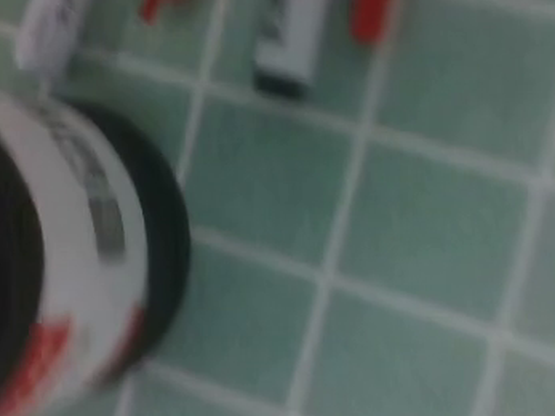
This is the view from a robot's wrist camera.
The distance of the surface at (37,53) from the holder at (26,290) is about 10.6 centimetres.
Of the surface at (77,45) and the holder at (26,290), the camera is closer to the holder at (26,290).
In camera coordinates, the surface at (528,71) has a depth of 25.3 centimetres.
From the viewpoint of this photo, the surface at (141,32) is 28.6 centimetres away.
Of the surface at (37,53) and the surface at (0,146), the more remote from the camera is the surface at (37,53).
